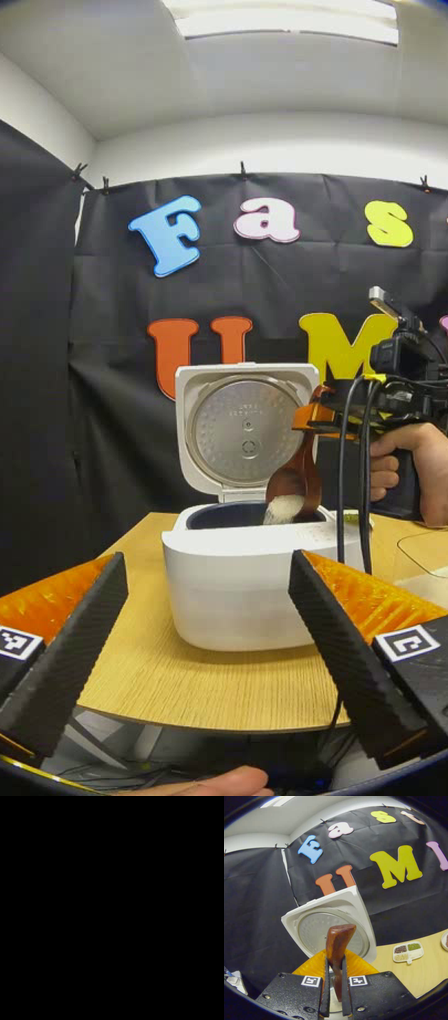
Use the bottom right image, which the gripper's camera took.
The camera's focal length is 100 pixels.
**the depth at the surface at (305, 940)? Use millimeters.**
248

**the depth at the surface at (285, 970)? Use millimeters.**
631

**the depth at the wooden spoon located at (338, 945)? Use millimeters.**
96

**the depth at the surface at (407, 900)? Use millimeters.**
565

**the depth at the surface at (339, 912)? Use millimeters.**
172

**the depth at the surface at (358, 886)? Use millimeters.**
685

